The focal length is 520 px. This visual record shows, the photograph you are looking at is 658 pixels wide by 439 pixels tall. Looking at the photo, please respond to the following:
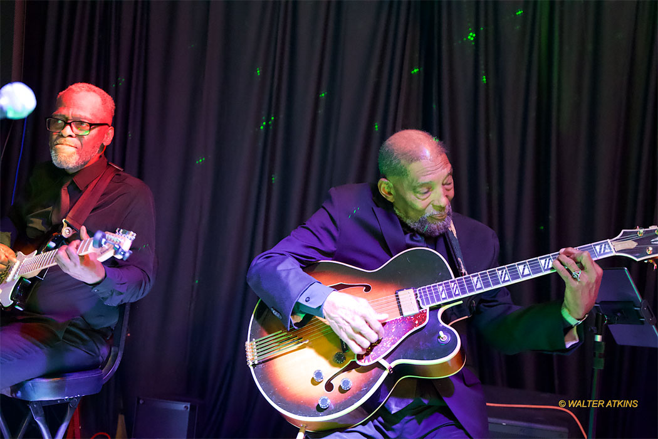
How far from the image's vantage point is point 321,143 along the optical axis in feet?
11.6

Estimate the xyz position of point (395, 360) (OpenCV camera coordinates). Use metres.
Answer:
(0.26, 0.56, 2.07)

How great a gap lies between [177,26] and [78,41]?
74cm

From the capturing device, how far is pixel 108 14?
375 cm

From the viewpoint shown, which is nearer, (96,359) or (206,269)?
(96,359)

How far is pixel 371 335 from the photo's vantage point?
6.82ft

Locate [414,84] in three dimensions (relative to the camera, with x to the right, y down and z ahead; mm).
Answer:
(570, -896, 3490)

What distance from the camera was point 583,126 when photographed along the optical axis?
10.3 feet

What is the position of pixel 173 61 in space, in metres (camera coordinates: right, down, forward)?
(-1.09, -1.11, 3.68)

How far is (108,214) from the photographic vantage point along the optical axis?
110 inches

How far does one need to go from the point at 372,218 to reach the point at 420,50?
154cm

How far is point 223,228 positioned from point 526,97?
7.03ft

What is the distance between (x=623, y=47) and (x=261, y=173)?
237cm

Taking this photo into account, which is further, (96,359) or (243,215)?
(243,215)

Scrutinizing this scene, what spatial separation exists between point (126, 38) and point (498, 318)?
3.09 m

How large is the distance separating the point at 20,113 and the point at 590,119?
3157 millimetres

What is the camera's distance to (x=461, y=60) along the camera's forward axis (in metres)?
3.36

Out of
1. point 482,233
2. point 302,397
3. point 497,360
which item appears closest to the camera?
point 302,397

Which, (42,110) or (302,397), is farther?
(42,110)

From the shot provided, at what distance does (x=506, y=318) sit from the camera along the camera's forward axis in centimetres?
232

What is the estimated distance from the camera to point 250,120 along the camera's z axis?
358 cm

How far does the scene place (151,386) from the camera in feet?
11.5

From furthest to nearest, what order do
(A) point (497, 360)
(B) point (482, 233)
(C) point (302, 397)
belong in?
(A) point (497, 360) > (B) point (482, 233) > (C) point (302, 397)
